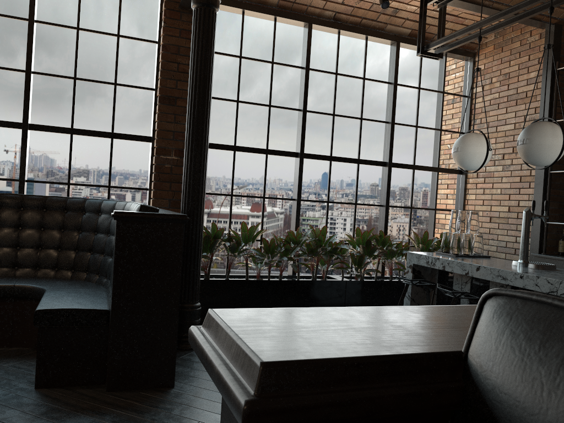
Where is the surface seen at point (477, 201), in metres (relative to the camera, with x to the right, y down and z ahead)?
(2.58, -0.13, 6.46)

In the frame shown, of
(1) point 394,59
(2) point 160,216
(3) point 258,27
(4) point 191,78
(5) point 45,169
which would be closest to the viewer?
(2) point 160,216

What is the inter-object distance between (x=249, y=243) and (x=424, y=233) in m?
2.27

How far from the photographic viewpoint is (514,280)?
342 cm

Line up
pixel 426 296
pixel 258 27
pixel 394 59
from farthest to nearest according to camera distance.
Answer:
pixel 394 59 > pixel 258 27 > pixel 426 296

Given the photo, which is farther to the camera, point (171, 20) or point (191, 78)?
point (171, 20)

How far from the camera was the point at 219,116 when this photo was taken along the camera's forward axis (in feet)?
18.1

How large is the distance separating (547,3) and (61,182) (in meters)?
4.64

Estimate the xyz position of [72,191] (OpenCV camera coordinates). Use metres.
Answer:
(-2.14, -0.20, 5.00)

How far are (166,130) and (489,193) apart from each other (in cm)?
409

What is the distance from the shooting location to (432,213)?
659 cm

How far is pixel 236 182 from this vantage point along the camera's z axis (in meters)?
5.61

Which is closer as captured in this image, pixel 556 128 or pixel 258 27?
pixel 556 128

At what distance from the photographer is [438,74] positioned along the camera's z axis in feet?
21.5

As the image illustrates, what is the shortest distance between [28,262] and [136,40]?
252 centimetres

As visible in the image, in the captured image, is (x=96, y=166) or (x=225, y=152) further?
(x=225, y=152)

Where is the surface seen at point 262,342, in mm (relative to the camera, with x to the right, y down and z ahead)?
(-14, 98, 366)

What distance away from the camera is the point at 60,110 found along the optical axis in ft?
16.2

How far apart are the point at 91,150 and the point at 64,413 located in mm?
2990

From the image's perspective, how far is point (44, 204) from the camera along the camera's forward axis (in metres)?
4.39

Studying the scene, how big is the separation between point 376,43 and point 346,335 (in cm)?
631

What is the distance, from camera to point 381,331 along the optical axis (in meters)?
0.42

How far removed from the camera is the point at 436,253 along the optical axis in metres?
4.57
